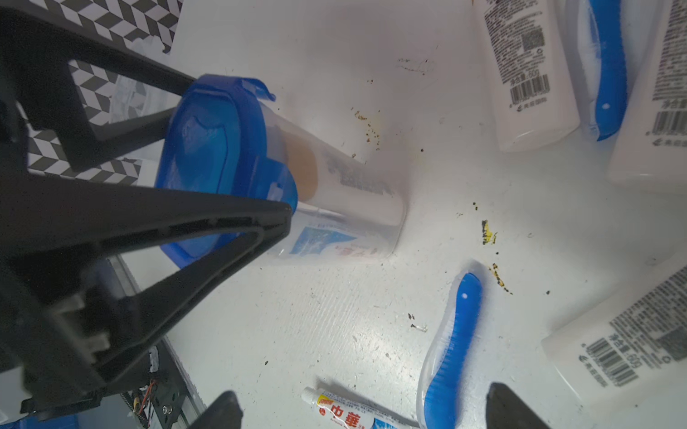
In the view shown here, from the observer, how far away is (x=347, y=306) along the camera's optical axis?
0.822 feet

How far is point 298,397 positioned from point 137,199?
0.24 metres

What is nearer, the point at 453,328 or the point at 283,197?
the point at 283,197

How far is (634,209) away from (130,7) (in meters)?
0.71

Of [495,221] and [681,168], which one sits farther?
[495,221]

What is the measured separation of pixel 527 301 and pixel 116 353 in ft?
0.66

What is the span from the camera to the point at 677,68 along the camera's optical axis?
13.9cm

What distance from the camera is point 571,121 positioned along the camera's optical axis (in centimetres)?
16.5

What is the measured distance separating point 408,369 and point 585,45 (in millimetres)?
217

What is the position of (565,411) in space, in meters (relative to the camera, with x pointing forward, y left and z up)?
(0.158, -0.120, -0.100)

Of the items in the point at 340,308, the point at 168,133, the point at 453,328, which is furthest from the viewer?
the point at 340,308

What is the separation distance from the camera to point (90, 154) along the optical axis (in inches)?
6.23

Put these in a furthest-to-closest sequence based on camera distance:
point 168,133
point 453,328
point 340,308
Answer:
point 340,308 > point 453,328 > point 168,133

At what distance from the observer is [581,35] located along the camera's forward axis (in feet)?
0.58

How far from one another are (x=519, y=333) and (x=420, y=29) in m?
0.22

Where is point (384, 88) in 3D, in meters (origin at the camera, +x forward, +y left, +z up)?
(0.261, -0.035, 0.098)

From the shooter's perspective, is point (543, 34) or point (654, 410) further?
point (543, 34)

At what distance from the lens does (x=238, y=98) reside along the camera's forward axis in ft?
0.43

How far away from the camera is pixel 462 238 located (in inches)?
8.06

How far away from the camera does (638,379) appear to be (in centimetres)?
12.7

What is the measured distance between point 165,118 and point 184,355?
0.34 m

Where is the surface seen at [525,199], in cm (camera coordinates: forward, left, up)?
(18.6, -11.2, 0.9)

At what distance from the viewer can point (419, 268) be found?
21.9 cm
